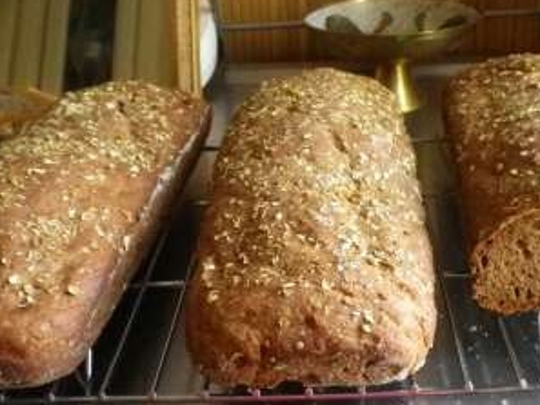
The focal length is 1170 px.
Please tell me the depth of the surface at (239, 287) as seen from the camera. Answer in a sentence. In this image, the depth of the surface at (239, 287) is roughly 54.5 cm.
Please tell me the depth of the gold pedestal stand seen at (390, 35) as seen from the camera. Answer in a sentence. In this image, the depth of the gold pedestal stand seen at (390, 35) is roughly 80.0 cm.
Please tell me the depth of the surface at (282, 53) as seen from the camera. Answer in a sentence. In this image, the depth of the surface at (282, 53) is roughly 94.6 cm.
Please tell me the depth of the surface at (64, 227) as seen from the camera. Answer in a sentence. In this image, the depth of the surface at (64, 227) is roughly 58.1 cm.
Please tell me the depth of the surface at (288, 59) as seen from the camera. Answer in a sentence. In this image, the depth of the surface at (288, 59) is roughly 94.8 cm.
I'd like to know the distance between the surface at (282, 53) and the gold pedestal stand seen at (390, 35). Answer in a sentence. distance from the surface at (282, 53) to the gold pedestal stand seen at (390, 35) is roughly 16.5 cm
